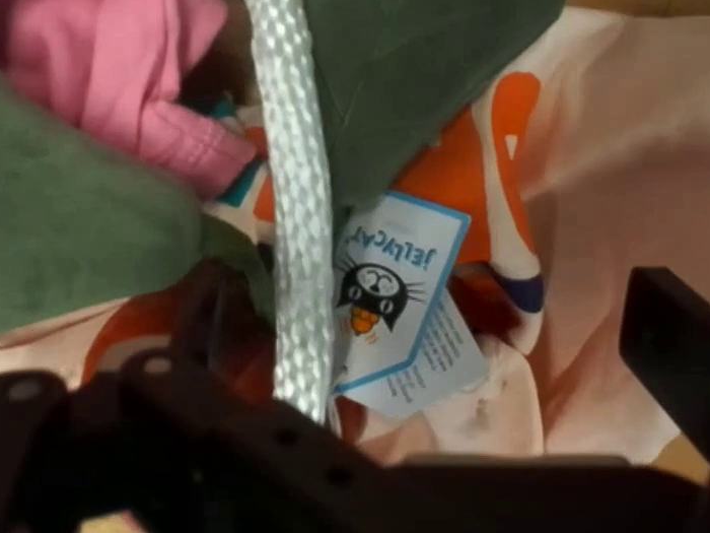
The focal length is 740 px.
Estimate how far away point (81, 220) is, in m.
0.16
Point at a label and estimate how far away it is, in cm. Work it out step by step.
Position in the image: (409, 358)
Edges: (410, 197), (410, 413)
Span in pixels = 413 - 197 = 216 px
Actual span ≈ 5.4 cm
Depth = focal length * actual span / span in pixels = 740 * 5.4 / 216 = 18.5 cm
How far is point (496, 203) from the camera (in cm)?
18.7
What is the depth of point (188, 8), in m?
0.18
